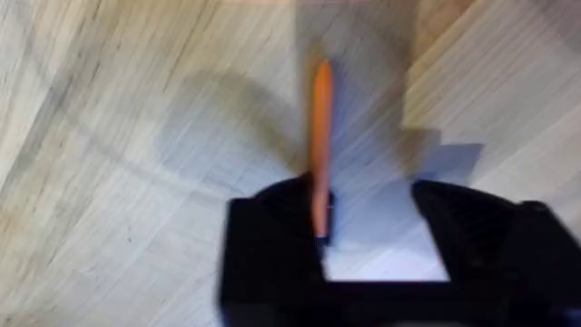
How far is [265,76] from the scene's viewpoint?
0.174m

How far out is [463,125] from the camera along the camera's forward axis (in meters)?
0.193

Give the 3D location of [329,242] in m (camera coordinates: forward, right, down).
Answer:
(0.238, 0.030, 0.055)

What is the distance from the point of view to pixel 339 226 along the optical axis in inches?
9.08

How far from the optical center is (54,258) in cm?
23.7

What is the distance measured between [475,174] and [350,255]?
0.101 meters

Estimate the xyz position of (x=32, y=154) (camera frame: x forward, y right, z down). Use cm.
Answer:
(19.3, -15.0, -0.7)

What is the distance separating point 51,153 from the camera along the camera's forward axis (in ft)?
0.634

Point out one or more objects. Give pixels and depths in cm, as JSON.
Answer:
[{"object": "pen", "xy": [320, 136], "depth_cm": 18.6}]

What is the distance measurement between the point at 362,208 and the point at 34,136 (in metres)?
0.202

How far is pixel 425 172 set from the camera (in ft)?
0.685

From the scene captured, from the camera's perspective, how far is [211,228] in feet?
0.745

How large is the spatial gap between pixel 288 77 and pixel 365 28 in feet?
0.148

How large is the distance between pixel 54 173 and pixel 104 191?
0.030 m

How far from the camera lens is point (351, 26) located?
0.534 feet

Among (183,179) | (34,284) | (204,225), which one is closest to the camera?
(183,179)

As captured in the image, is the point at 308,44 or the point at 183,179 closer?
the point at 308,44

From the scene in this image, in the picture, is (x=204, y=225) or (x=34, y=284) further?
(x=34, y=284)
